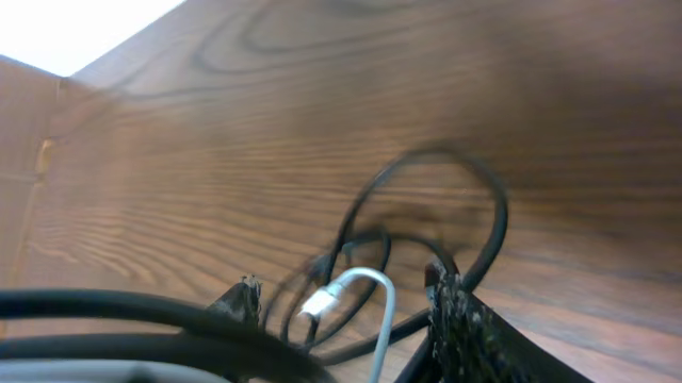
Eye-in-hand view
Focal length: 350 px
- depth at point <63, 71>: 68cm
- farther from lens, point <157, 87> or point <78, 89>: point <78, 89>
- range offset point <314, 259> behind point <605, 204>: 9cm
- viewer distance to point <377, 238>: 21cm
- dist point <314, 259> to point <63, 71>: 75cm
